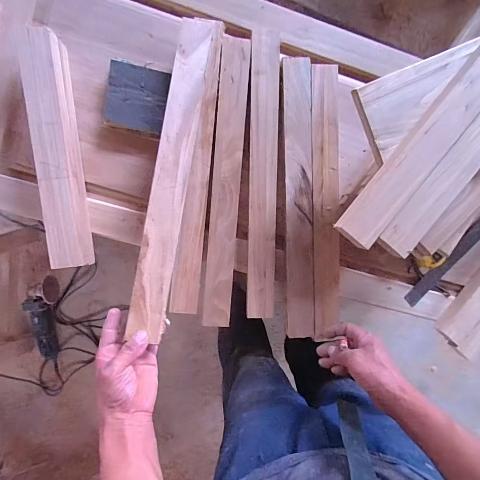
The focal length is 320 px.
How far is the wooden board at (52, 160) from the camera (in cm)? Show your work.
Edge pixels: (39, 25), (72, 267)
Actual size ~ 38.0 cm
Size in pixels = sqrt((72 - 39)**2 + (267 - 25)**2) = 244 px
Distance = focal length * actual size / size in pixels = 320 * 38.0 / 244 = 49.8 cm
